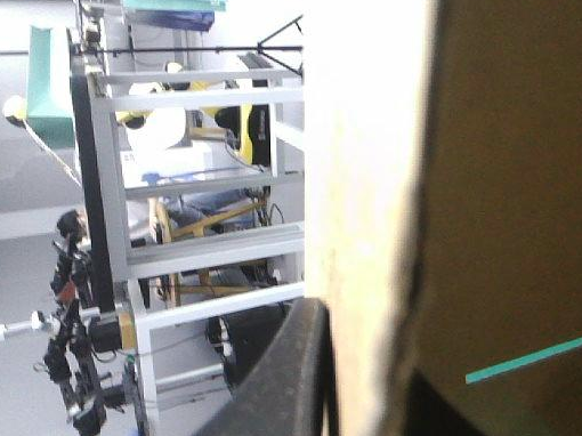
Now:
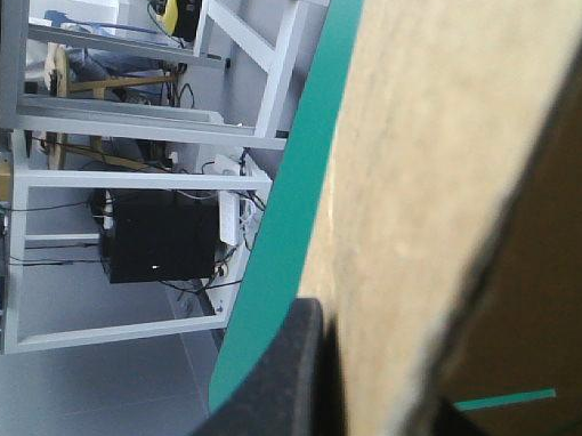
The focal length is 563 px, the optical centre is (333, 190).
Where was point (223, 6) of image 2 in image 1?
[289, 126]
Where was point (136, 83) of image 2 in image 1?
[230, 216]
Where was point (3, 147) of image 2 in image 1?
[122, 299]
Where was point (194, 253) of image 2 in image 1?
hidden
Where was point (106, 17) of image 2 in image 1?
[194, 167]
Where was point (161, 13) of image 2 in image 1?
[238, 148]
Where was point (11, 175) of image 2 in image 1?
[133, 322]
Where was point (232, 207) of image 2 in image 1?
hidden
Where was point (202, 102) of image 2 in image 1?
[290, 215]
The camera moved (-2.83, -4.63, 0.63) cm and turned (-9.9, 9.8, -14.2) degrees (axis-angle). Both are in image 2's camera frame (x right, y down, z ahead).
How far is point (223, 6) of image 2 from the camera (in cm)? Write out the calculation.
Match in image 1: (289, 126)
Lens distortion: small
With the camera's turn undone = (289, 126) rotated by (9.9, -9.8, 14.2) degrees = (218, 0)
Shift in y = 0 − 6 = -6 px, too small to triangulate
Estimated depth ≈ 278.5 cm
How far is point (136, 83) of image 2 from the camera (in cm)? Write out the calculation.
Match in image 1: (230, 216)
Lens distortion: small
With the camera's turn undone = (230, 216) rotated by (9.9, -9.8, 14.2) degrees = (134, 78)
Shift in y = 78 − 83 = -5 px, too small to triangulate
Estimated depth ≈ 341.5 cm
